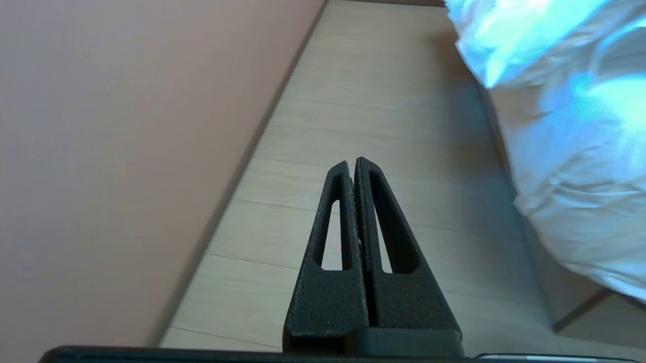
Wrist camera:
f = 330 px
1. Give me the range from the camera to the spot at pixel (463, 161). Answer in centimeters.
Approx. 112.4 centimeters
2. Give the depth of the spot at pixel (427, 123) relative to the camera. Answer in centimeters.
Approx. 126.7 centimeters
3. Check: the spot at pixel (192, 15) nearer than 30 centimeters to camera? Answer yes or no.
No
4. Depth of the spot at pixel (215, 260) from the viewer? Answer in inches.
Approx. 33.6 inches
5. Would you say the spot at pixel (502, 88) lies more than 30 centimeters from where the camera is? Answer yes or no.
Yes
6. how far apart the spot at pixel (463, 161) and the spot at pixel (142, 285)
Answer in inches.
Approx. 39.6 inches
